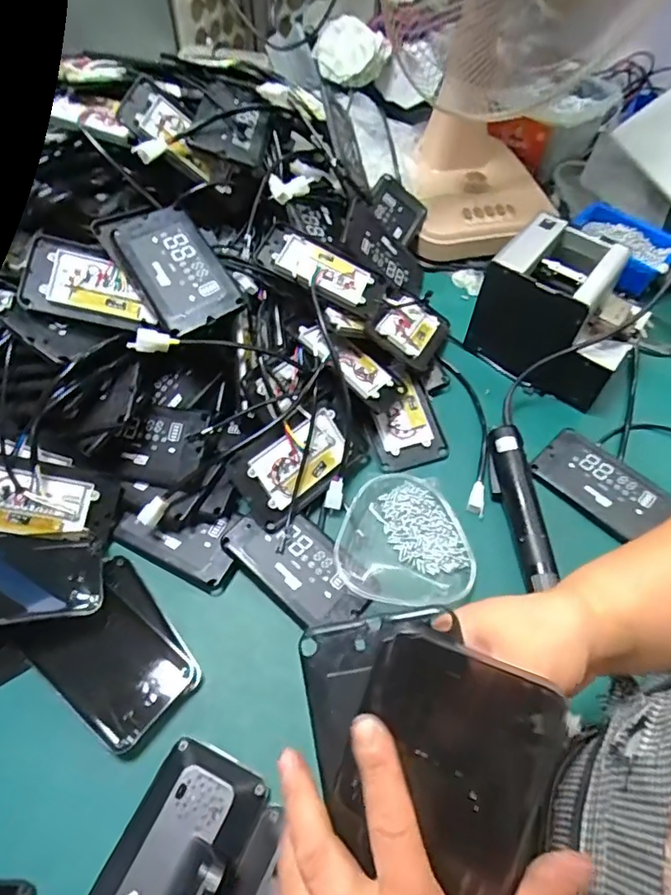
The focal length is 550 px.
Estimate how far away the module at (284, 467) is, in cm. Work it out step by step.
Edge pixels: (243, 499), (353, 416)
Real span ~ 15.0 cm
Span in the image = sqrt((353 - 243)**2 + (499 - 416)**2) = 138 px
Distance from the camera = focal length * real span / span in the image = 550 * 15.0 / 138 = 59.8 cm
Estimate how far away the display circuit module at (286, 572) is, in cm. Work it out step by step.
Edge pixels: (244, 516), (346, 621)
Real span ~ 15.0 cm
Span in the image = sqrt((346 - 244)**2 + (621 - 516)**2) = 146 px
Distance from the camera = focal length * real span / span in the image = 550 * 15.0 / 146 = 56.5 cm
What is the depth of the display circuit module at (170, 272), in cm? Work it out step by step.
Edge pixels: (134, 215), (210, 323)
Real span ~ 14.0 cm
Span in the image = sqrt((210 - 134)**2 + (323 - 215)**2) = 132 px
Distance from the camera = focal length * real span / span in the image = 550 * 14.0 / 132 = 58.3 cm
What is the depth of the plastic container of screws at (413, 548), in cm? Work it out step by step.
Edge pixels: (333, 554), (473, 554)
Real span ~ 14.6 cm
Span in the image = 473 - 333 = 140 px
Distance from the camera = focal length * real span / span in the image = 550 * 14.6 / 140 = 57.4 cm
